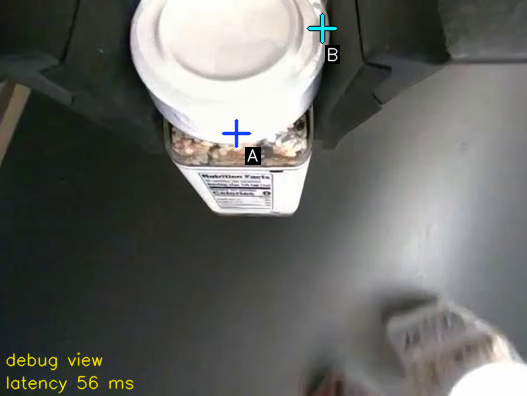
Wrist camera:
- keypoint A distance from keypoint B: 2.7 cm
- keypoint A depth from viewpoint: 7.7 cm
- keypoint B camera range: 7.0 cm
